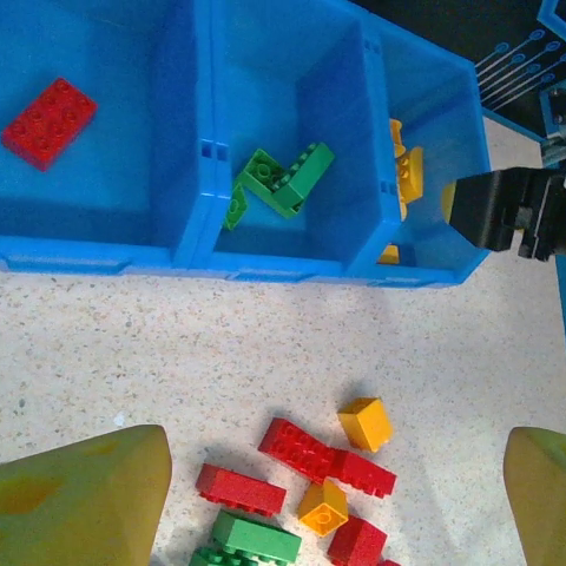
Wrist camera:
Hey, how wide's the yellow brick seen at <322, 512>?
4.0 cm
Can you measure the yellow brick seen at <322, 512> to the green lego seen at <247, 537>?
7.5 cm
